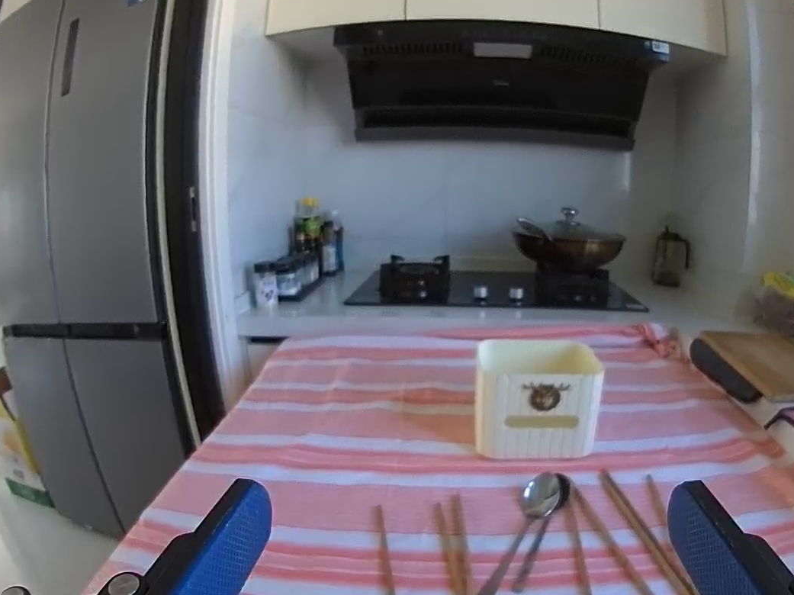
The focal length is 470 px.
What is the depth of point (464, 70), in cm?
118.5
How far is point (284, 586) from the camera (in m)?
0.385
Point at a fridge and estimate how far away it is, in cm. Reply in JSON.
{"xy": [75, 265], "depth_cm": 91.3}
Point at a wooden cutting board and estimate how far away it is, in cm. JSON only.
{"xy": [770, 362], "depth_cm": 74.6}
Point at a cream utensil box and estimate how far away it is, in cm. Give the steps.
Pixel: (538, 390)
Edge pixels: (475, 397), (600, 402)
Size in pixels = √((600 - 475)² + (402 - 397)²) = 125 px
Actual size ≈ 16.1 cm
Depth = focal length × actual size / size in pixels = 470 × 16.1 / 125 = 60.5 cm
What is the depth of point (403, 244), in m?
1.549
